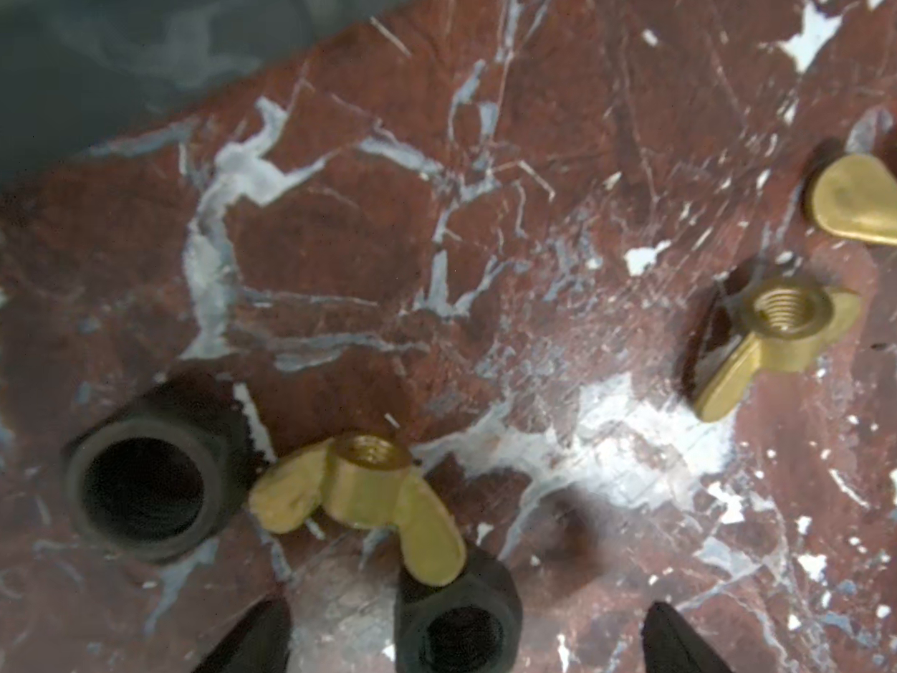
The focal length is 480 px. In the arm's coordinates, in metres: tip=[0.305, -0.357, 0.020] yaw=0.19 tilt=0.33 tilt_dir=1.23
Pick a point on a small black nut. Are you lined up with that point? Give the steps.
Small black nut: at (459, 641)
Where the gripper would land: (465, 635)
Gap right in the image ≈ -0.001 m
Gap up in the image ≈ -0.002 m
Image right, in the arm's axes = (cos(yaw), sin(yaw)) = (cos(0.19), sin(0.19)) = (0.982, 0.189)
Image up, in the arm's axes = (-sin(yaw), cos(yaw)) = (-0.189, 0.982)
Move = gap right × image right + gap up × image up = -0.001 × (0.982, 0.189) + (-0.002) × (-0.189, 0.982) = (-0.001, -0.002) m
Target = tip + move = (0.305, -0.357) + (-0.001, -0.002) = (0.304, -0.359) m
Distance to move = √((-0.001)² + (-0.002)²) = 0.002 m
Lined up (within 0.02 m)? 0.002 < 0.02, so yes
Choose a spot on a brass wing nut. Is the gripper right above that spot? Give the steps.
Brass wing nut: at (362, 501)
Where the gripper would land: (465, 635)
Gap right in the image ≈ -0.019 m
Gap up in the image ≈ 0.030 m
Image right, in the arm's axes = (cos(yaw), sin(yaw)) = (cos(0.19), sin(0.19)) = (0.982, 0.189)
Image up, in the arm's axes = (-sin(yaw), cos(yaw)) = (-0.189, 0.982)
Move = gap right × image right + gap up × image up = -0.019 × (0.982, 0.189) + 0.030 × (-0.189, 0.982) = (-0.024, 0.026) m
Target = tip + move = (0.305, -0.357) + (-0.024, 0.026) = (0.281, -0.331) m
Distance to move = √((-0.024)² + 0.026²) = 0.035 m
Lined up (within 0.02 m)? 0.035 ≥ 0.02, so no
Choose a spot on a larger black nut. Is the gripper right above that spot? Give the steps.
Larger black nut: at (144, 476)
Where the gripper would land: (465, 635)
Gap right in the image ≈ -0.056 m
Gap up in the image ≈ 0.033 m
Image right, in the arm's axes = (cos(yaw), sin(yaw)) = (cos(0.19), sin(0.19)) = (0.982, 0.189)
Image up, in the arm's axes = (-sin(yaw), cos(yaw)) = (-0.189, 0.982)
Move = gap right × image right + gap up × image up = -0.056 × (0.982, 0.189) + 0.033 × (-0.189, 0.982) = (-0.061, 0.022) m
Target = tip + move = (0.305, -0.357) + (-0.061, 0.022) = (0.244, -0.335) m
Distance to move = √((-0.061)² + 0.022²) = 0.065 m
Lined up (within 0.02 m)? 0.065 ≥ 0.02, so no
